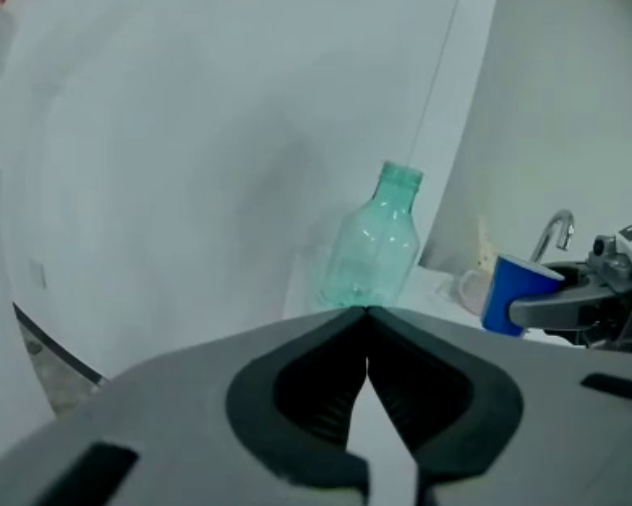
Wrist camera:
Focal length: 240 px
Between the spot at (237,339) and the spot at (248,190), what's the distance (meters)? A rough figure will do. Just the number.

0.43

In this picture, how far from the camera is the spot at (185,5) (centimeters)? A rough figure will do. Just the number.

35

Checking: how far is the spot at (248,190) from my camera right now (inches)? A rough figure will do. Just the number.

19

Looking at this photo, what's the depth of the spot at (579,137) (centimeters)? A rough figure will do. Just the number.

49

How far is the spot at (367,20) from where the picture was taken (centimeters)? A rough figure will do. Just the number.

33

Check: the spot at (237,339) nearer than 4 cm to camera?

no

